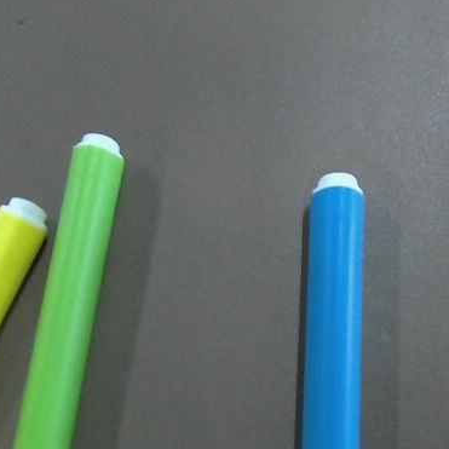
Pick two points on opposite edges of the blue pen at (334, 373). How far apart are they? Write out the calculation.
Physical size ≈ 1.5 cm
Opposite edges: (305, 373), (359, 374)
Apparent size = sqrt((359 - 305)^2 + (374 - 373)^2) = 54 px
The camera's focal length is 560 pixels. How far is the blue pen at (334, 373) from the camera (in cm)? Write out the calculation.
Depth = focal length * physical size / apparent size = 560 * 1.5 / 54 = 15.6 cm
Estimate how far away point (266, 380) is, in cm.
16.4
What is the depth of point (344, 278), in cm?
15.6
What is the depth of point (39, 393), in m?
0.15
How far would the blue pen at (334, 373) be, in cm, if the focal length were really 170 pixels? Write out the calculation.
Depth = focal length * physical size / apparent size = 170 * 1.5 / 54 = 4.7 cm
